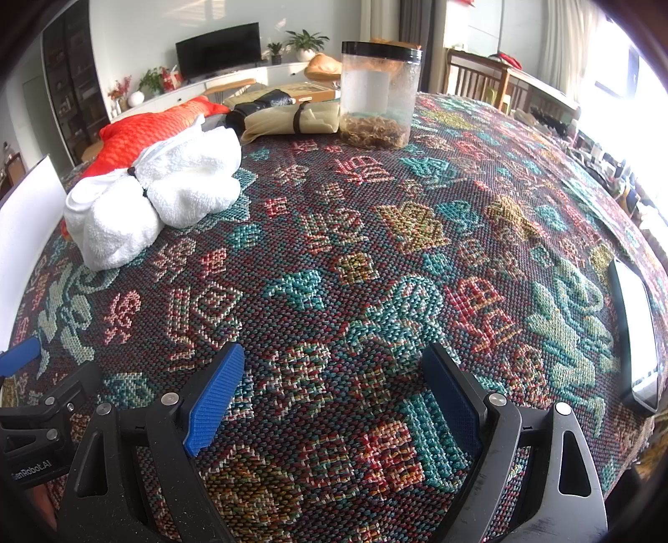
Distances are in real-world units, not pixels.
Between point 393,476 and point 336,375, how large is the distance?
54 millimetres

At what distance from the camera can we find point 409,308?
13.2cm

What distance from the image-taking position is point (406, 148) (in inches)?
10.09

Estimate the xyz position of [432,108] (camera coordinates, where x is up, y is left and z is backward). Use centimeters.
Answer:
(32.1, -19.4, -38.8)

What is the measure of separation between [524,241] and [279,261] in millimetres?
189

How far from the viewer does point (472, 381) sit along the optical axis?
0.078m

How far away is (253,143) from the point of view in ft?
0.858

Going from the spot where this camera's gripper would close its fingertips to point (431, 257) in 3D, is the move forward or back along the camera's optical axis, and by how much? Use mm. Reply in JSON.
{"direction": "forward", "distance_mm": 24}

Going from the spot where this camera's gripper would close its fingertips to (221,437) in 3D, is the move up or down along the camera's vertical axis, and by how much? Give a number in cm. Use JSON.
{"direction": "down", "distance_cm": 3.5}

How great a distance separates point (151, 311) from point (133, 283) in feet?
0.119

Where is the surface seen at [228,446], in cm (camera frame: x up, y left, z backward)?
(-7.4, 4.5, -8.9)

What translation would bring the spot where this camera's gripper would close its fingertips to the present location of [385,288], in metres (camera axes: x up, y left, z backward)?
(0.030, -0.029, -0.010)

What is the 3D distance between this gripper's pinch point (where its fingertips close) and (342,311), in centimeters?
2.0

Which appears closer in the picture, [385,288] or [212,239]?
[385,288]

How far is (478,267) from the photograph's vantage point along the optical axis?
0.149 meters

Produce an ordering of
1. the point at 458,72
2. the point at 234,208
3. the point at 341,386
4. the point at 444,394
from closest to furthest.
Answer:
the point at 444,394 < the point at 341,386 < the point at 234,208 < the point at 458,72

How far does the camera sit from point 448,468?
3.11 inches

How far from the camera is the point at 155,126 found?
17.5 centimetres

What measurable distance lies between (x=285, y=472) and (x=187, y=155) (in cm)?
19.1

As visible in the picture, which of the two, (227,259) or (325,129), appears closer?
(227,259)

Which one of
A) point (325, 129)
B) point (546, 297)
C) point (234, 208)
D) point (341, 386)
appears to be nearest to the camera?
point (341, 386)

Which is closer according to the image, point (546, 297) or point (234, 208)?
point (546, 297)

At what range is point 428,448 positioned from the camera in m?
0.088

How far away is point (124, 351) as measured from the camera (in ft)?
0.373

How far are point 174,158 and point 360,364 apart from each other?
172mm

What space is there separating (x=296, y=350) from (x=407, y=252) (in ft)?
0.293

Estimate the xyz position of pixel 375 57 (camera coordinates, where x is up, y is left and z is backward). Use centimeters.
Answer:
(20.6, -4.2, -17.4)
